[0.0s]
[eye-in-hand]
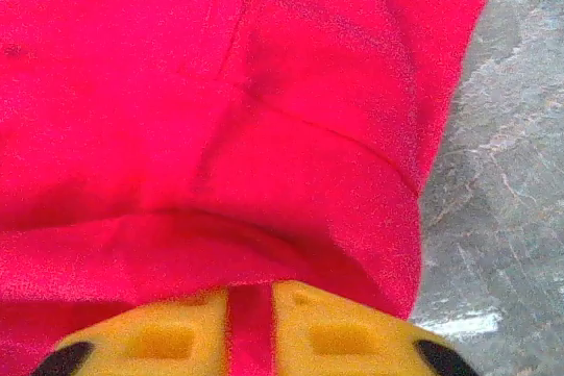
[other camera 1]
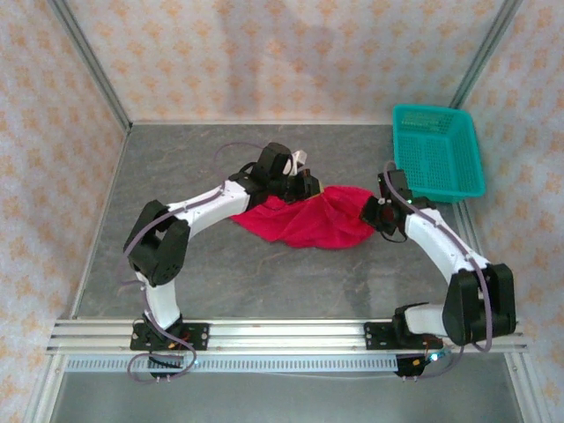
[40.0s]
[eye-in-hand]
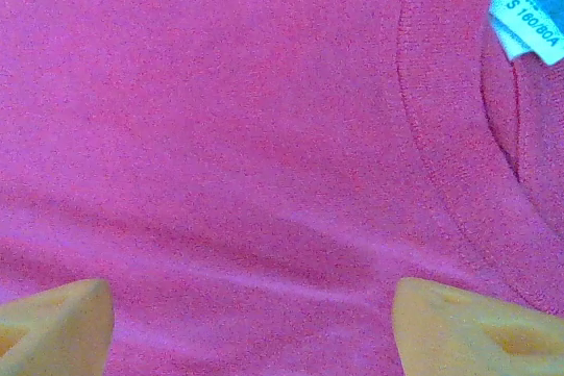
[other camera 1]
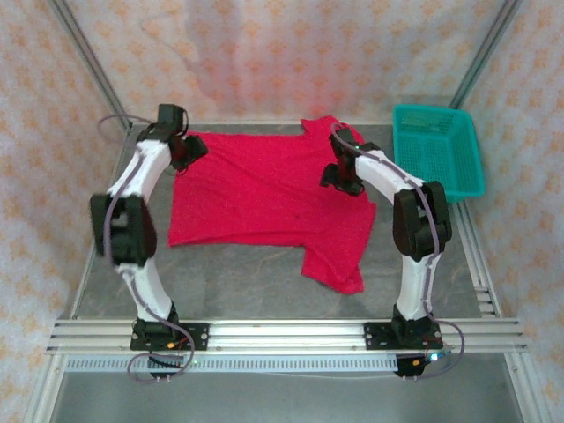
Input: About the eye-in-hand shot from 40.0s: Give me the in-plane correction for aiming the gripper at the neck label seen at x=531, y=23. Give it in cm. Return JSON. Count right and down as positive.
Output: {"right_cm": 8.3, "down_cm": -5.2}
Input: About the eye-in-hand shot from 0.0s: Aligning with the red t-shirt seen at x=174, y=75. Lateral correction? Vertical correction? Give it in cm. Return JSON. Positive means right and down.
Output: {"right_cm": -2.5, "down_cm": -3.4}
